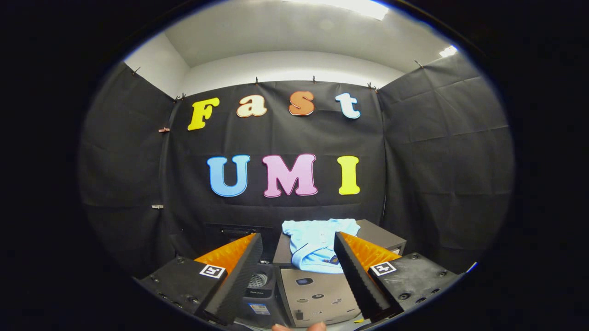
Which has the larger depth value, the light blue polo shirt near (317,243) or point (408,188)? point (408,188)
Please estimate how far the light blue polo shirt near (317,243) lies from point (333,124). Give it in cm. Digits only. 94.7
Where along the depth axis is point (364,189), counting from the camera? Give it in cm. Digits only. 97.2
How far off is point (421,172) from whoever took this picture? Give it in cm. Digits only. 70.2
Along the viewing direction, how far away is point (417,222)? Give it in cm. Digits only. 66.8
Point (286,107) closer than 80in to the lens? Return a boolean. true
